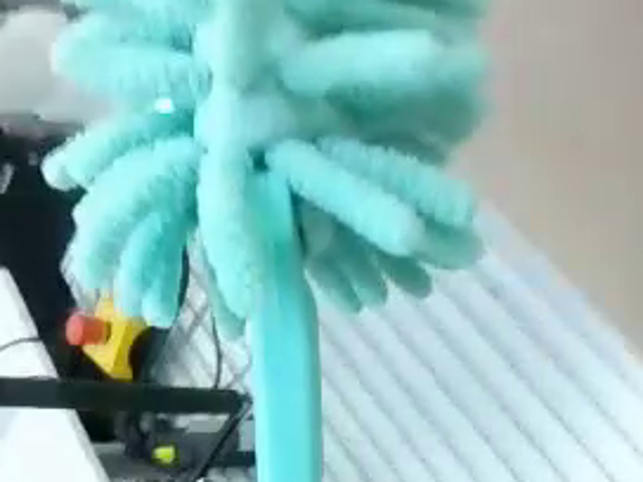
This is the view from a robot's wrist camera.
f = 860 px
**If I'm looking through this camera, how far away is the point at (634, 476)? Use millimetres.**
574

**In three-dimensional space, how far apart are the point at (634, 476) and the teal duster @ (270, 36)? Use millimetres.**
554

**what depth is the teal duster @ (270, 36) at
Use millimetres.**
111

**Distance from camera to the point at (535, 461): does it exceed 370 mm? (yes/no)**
Yes.

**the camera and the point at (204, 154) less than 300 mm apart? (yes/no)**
Yes.

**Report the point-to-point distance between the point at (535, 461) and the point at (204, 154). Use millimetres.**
579

